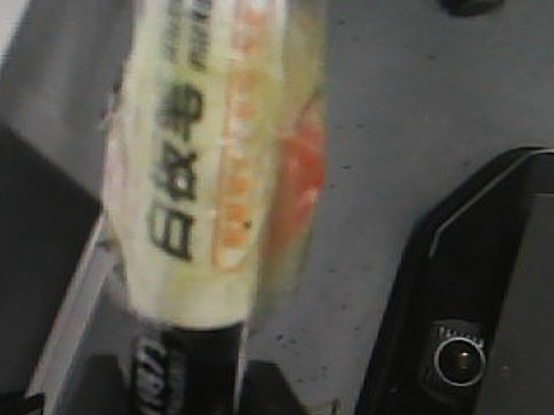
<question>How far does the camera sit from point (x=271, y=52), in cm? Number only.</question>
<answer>9.1</answer>
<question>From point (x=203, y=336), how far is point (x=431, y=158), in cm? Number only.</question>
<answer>102.7</answer>
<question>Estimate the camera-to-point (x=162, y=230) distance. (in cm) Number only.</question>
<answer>9.6</answer>
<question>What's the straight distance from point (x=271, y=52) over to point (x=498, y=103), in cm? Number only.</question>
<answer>106.9</answer>
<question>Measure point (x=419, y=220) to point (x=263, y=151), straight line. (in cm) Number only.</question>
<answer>100.3</answer>
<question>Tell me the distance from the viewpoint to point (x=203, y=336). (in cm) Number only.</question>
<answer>10.0</answer>
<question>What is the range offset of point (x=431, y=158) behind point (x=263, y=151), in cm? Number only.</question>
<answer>100.9</answer>
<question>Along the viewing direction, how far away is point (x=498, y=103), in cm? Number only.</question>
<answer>111.6</answer>
